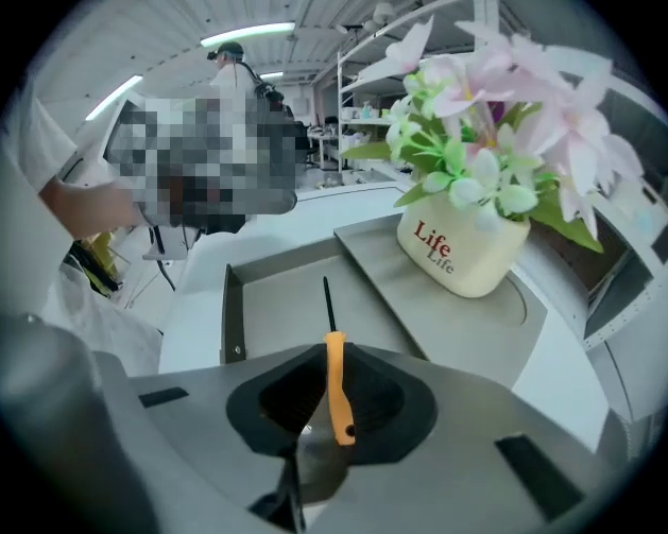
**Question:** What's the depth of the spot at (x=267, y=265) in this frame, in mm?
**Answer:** 196 mm

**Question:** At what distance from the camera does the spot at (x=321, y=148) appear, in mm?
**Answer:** 2997 mm

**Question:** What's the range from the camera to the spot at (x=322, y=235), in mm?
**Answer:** 278 mm

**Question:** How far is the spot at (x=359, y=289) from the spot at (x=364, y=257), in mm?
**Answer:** 45 mm

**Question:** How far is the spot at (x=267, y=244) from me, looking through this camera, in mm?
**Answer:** 265 mm

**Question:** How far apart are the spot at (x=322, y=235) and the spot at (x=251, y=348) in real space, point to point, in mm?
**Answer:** 204 mm

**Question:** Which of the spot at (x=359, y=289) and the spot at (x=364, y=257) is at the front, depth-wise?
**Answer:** The spot at (x=364, y=257)

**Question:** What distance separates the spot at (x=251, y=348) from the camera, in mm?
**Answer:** 144 mm

